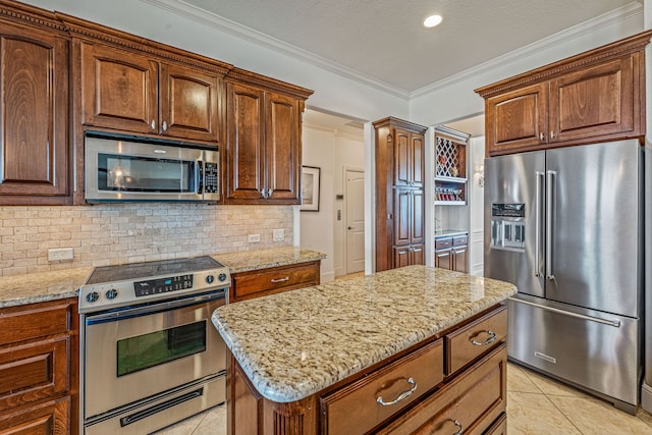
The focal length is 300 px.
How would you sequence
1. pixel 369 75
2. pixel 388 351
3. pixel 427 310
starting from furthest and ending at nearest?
pixel 369 75 > pixel 427 310 > pixel 388 351

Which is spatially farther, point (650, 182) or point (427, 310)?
point (650, 182)

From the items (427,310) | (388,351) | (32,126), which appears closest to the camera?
(388,351)

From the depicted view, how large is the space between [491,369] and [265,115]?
2338mm

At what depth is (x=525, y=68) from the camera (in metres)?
3.05

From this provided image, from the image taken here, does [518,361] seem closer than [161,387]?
No

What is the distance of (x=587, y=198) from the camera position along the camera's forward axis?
212 cm

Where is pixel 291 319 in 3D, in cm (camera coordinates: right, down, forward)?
(-12, 36, 105)

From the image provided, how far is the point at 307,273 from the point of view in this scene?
251 centimetres

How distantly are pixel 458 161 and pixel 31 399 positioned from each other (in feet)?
19.2

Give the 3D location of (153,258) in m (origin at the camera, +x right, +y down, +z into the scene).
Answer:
(-1.36, 0.32, 2.33)

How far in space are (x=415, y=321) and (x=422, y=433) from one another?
1.19 feet

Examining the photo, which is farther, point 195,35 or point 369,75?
point 369,75

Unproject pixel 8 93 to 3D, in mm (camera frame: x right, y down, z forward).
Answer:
(-1751, -686, 1635)

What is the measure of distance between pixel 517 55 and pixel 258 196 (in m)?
3.01

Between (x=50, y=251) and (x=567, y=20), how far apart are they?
173 inches

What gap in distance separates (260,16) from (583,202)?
9.55 feet

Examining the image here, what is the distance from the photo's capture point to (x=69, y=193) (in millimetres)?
1808

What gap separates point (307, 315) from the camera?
1.08m

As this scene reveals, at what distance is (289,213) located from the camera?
308cm

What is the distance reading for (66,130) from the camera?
1786 mm

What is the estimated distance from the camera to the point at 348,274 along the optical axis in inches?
235

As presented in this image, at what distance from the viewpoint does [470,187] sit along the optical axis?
17.7 feet
